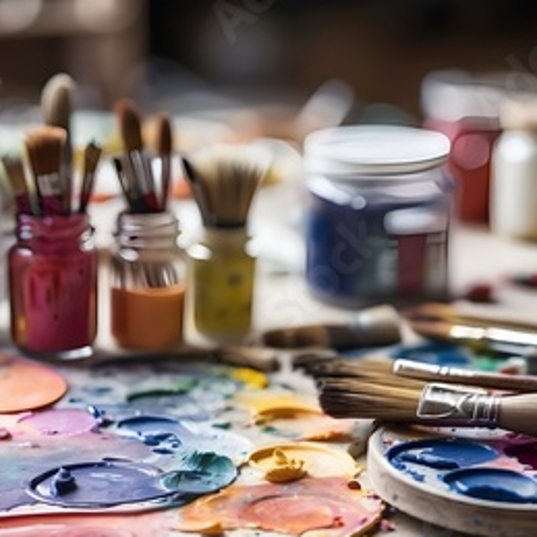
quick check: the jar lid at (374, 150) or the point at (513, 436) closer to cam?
Closer: the point at (513, 436)
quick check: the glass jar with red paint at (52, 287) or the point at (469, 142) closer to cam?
Closer: the glass jar with red paint at (52, 287)
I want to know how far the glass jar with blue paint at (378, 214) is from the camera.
About 122.2 cm from the camera.
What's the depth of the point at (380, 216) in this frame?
The point at (380, 216) sits about 122.2 cm away.
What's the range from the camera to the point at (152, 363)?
Estimated at 112.8 cm.
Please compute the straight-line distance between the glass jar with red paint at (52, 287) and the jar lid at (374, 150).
It's about 23.0 cm.
